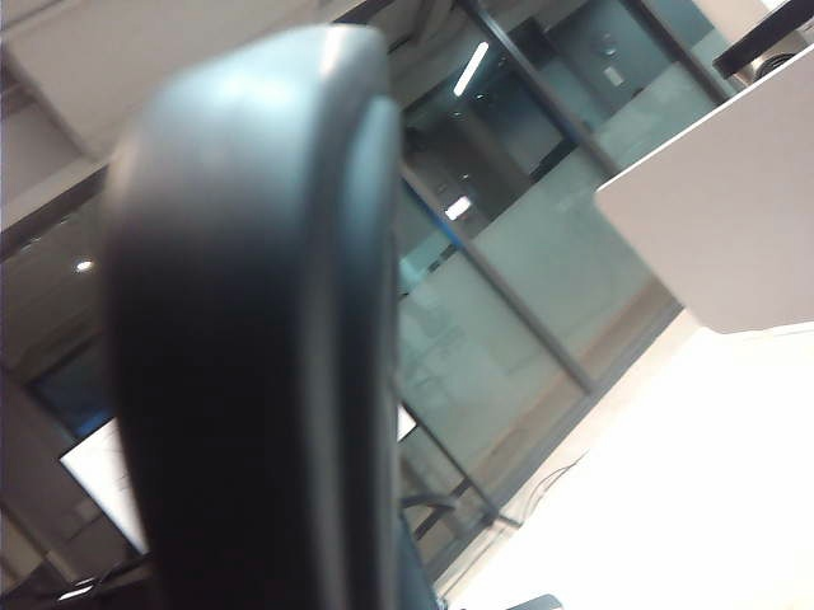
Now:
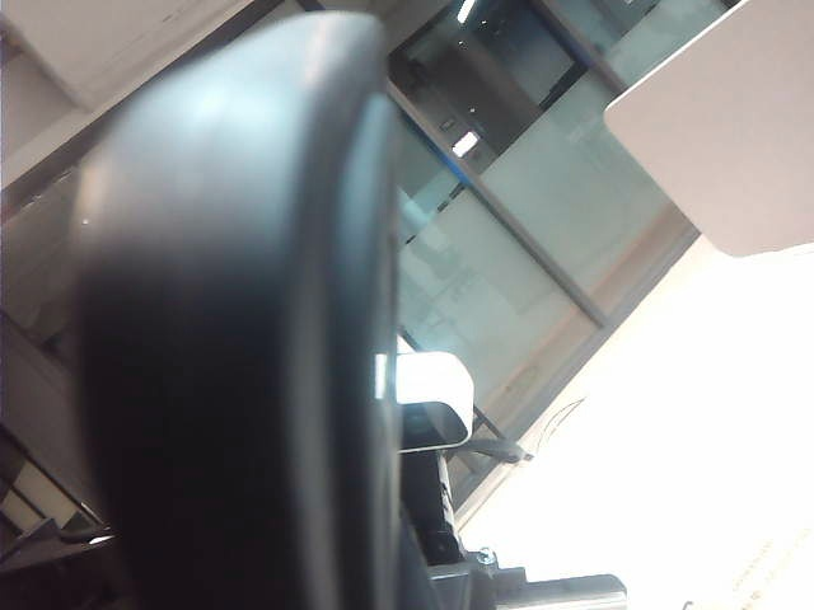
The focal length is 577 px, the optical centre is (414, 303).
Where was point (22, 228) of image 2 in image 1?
[16, 269]
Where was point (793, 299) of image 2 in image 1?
[773, 378]
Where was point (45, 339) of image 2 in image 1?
[28, 382]
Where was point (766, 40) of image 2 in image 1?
[746, 138]
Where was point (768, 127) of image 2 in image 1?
[748, 216]
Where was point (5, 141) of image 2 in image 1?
[10, 185]
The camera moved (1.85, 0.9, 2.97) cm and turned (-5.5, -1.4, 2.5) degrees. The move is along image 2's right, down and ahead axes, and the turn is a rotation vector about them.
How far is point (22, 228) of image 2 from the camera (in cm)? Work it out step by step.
Same point in image 1: (16, 269)
Lens distortion: small
Without the rotation = (16, 269) rotated by (5.5, 1.4, -2.5) degrees = (31, 231)
Parallax in x = 31 - 22 = 9 px, too small to triangulate
Estimated depth ≈ 237.1 cm
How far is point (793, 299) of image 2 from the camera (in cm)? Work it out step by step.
Same point in image 1: (773, 378)
Lens distortion: small
Without the rotation = (773, 378) rotated by (5.5, 1.4, -2.5) degrees = (792, 307)
Parallax in y = 307 - 299 = 8 px, too small to triangulate
Estimated depth ≈ 69.0 cm
